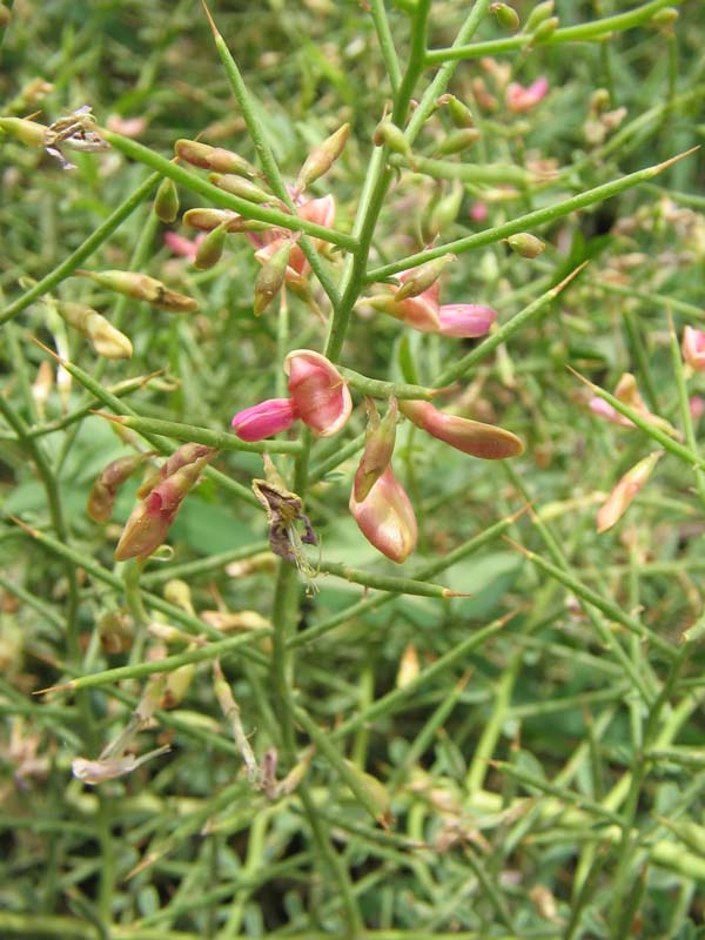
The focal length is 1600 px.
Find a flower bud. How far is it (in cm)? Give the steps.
Pixel: (463, 431)
Edge pixels: (400, 408), (522, 452)
Size in pixels = √((522 - 400)² + (452 - 408)²) = 130 px
Real size ≈ 1.4 cm
Distance = focal length · real size / size in pixels = 1600 · 1.4 / 130 = 17.2 cm
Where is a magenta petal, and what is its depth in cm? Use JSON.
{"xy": [264, 420], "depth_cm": 16.7}
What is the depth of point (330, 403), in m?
0.165
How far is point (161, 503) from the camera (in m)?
0.169
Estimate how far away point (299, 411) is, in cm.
16.6
